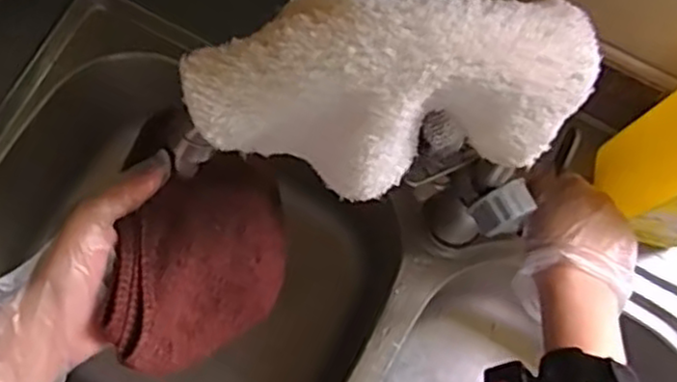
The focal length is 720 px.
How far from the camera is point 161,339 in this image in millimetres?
419

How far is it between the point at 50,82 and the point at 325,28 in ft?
1.49

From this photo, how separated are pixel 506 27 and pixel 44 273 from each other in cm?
26.2

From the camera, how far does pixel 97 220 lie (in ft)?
1.29

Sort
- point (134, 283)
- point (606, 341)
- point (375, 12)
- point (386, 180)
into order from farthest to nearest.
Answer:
point (606, 341), point (134, 283), point (386, 180), point (375, 12)

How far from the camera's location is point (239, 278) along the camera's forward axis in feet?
1.51

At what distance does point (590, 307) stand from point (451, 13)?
0.25 metres

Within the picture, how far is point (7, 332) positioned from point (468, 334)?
0.55 meters

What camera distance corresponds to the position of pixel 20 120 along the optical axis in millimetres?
648

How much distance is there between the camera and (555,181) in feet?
1.86

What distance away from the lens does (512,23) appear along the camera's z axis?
309mm

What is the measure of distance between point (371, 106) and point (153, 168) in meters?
0.17

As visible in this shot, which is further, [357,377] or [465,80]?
[357,377]

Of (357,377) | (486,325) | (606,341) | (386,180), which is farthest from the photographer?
(486,325)

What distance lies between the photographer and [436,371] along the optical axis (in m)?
0.80

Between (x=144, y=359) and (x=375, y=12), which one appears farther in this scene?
(x=144, y=359)

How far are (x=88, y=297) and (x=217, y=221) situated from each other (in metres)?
0.09

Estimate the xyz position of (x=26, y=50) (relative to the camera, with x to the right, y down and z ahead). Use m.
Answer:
(-0.289, -0.130, 0.652)

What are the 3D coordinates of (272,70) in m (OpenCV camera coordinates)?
(-0.027, -0.049, 0.296)

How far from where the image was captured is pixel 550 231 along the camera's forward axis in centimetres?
52.9

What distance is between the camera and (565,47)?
1.060ft

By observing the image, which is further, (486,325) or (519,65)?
(486,325)

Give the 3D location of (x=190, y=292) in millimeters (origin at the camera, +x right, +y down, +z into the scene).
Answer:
(-91, 63, 437)
